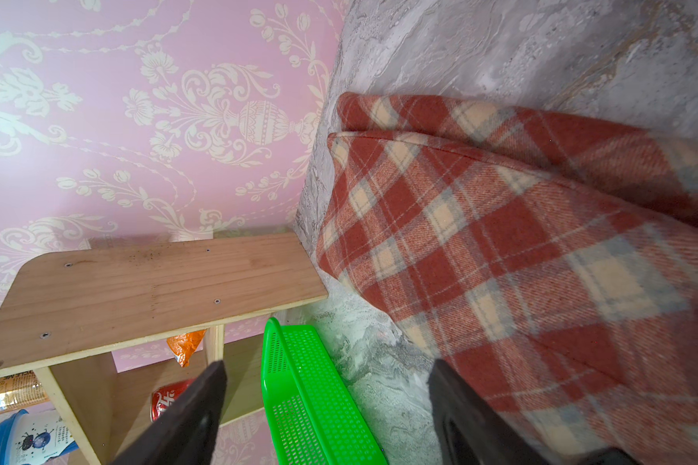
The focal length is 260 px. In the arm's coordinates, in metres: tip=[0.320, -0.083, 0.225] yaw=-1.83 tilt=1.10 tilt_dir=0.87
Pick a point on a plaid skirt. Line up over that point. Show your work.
Plaid skirt: pixel (516, 240)
Spot straight below the gripper: (560, 293)
Error right in the image ≈ -0.029 m
Error up in the image ≈ 0.033 m
Image right, in the arm's axes = (cos(yaw), sin(yaw)) = (cos(-1.83), sin(-1.83)) = (-0.256, -0.967)
Image up, in the arm's axes = (-sin(yaw), cos(yaw)) = (0.967, -0.256)
Move = error right · image right + error up · image up = -0.029 · (-0.256, -0.967) + 0.033 · (0.967, -0.256) = (0.039, 0.020) m
New position = tip + move = (0.320, -0.083) + (0.039, 0.020) = (0.359, -0.063) m
Distance to move = √(0.039² + 0.020²) = 0.044 m
Lined up before moving (within 0.02 m)? 0.044 ≥ 0.02, so no
